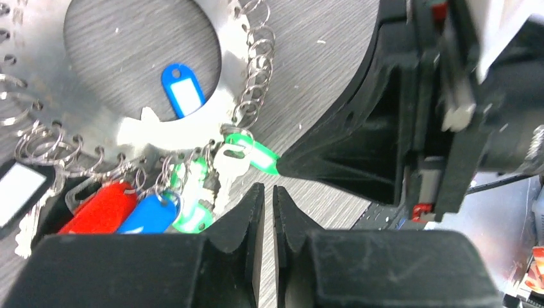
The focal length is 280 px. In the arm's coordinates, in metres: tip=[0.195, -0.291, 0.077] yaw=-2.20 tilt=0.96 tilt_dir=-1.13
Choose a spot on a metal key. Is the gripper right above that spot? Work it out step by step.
Metal key: at (231, 166)
Where the gripper would land: (224, 176)
Gap right in the picture ≈ 0.004 m
Gap up in the picture ≈ 0.008 m
Picture right, in the arm's axes = (cos(yaw), sin(yaw)) = (cos(-2.20), sin(-2.20)) = (-0.589, -0.808)
Picture up, in the arm's axes = (-sin(yaw), cos(yaw)) = (0.808, -0.589)
Move = gap right × picture right + gap up × picture up = 0.004 × (-0.589, -0.808) + 0.008 × (0.808, -0.589) = (0.004, -0.008) m
New position = tip + move = (0.195, -0.291) + (0.004, -0.008) = (0.199, -0.299) m
Length of the move = √(0.004² + (-0.008)²) = 0.009 m
Lined up (within 0.02 m)? 0.009 < 0.02, so yes
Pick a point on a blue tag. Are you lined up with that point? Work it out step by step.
Blue tag: at (180, 81)
Where the gripper would land: (224, 176)
Gap right in the picture ≈ -0.029 m
Gap up in the picture ≈ 0.063 m
Picture right, in the arm's axes = (cos(yaw), sin(yaw)) = (cos(-2.20), sin(-2.20)) = (-0.589, -0.808)
Picture up, in the arm's axes = (-sin(yaw), cos(yaw)) = (0.808, -0.589)
Move = gap right × picture right + gap up × picture up = -0.029 × (-0.589, -0.808) + 0.063 × (0.808, -0.589) = (0.068, -0.014) m
New position = tip + move = (0.195, -0.291) + (0.068, -0.014) = (0.263, -0.305) m
Length of the move = √(0.068² + (-0.014)²) = 0.069 m
Lined up (within 0.02 m)? 0.069 ≥ 0.02, so no
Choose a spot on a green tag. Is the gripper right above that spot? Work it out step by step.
Green tag: at (263, 156)
Where the gripper would land: (224, 176)
Gap right in the picture ≈ 0.024 m
Gap up in the picture ≈ 0.014 m
Picture right, in the arm's axes = (cos(yaw), sin(yaw)) = (cos(-2.20), sin(-2.20)) = (-0.589, -0.808)
Picture up, in the arm's axes = (-sin(yaw), cos(yaw)) = (0.808, -0.589)
Move = gap right × picture right + gap up × picture up = 0.024 × (-0.589, -0.808) + 0.014 × (0.808, -0.589) = (-0.003, -0.028) m
New position = tip + move = (0.195, -0.291) + (-0.003, -0.028) = (0.192, -0.319) m
Length of the move = √((-0.003)² + (-0.028)²) = 0.028 m
Lined up (within 0.02 m)? 0.028 ≥ 0.02, so no
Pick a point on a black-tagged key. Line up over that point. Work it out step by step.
Black-tagged key: at (27, 179)
Where the gripper would land: (224, 176)
Gap right in the picture ≈ -0.106 m
Gap up in the picture ≈ 0.007 m
Picture right, in the arm's axes = (cos(yaw), sin(yaw)) = (cos(-2.20), sin(-2.20)) = (-0.589, -0.808)
Picture up, in the arm's axes = (-sin(yaw), cos(yaw)) = (0.808, -0.589)
Move = gap right × picture right + gap up × picture up = -0.106 × (-0.589, -0.808) + 0.007 × (0.808, -0.589) = (0.068, 0.082) m
New position = tip + move = (0.195, -0.291) + (0.068, 0.082) = (0.263, -0.209) m
Length of the move = √(0.068² + 0.082²) = 0.107 m
Lined up before the move (within 0.02 m)? 0.107 ≥ 0.02, so no
